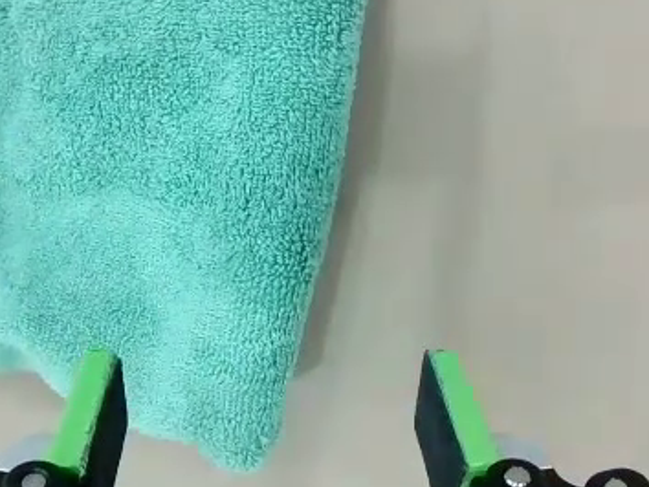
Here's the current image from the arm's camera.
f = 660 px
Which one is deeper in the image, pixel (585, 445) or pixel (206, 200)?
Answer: Pixel (585, 445)
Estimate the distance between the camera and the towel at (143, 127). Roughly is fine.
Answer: Around 19 cm
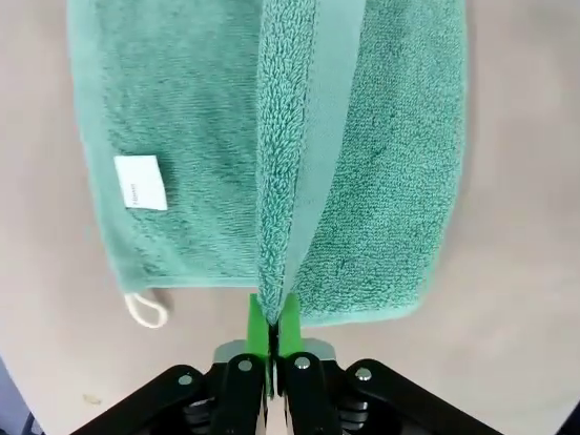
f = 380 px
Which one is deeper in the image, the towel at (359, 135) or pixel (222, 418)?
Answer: The towel at (359, 135)
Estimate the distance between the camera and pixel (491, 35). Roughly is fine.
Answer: Around 16 cm
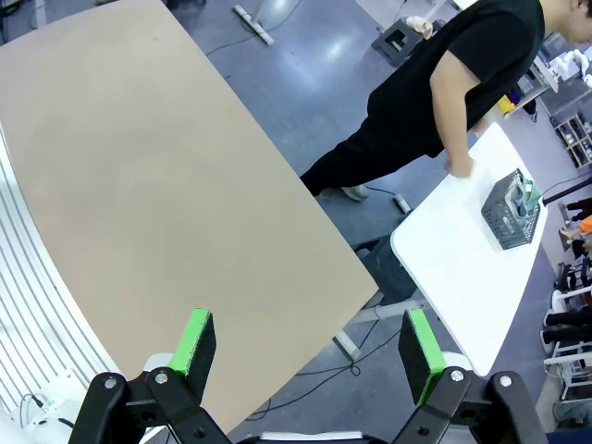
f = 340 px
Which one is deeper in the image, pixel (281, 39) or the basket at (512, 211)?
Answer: Pixel (281, 39)
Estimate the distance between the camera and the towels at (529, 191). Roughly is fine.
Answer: Around 120 cm
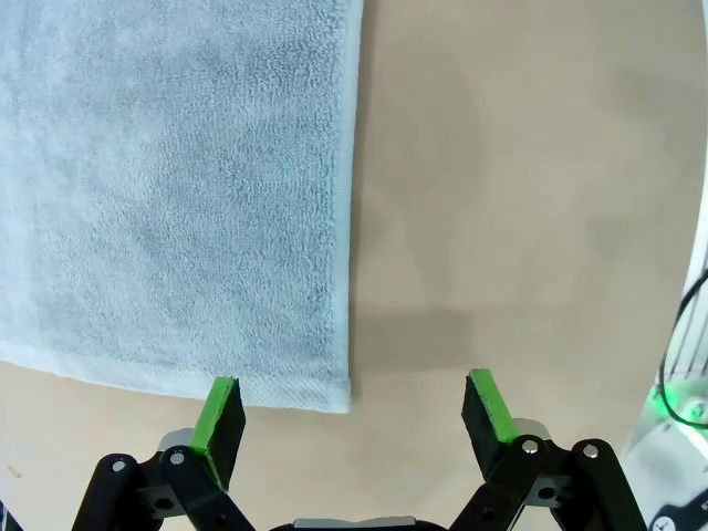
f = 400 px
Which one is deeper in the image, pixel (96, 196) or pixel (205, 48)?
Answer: Pixel (96, 196)
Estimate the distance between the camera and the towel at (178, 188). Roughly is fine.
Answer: Around 15 cm
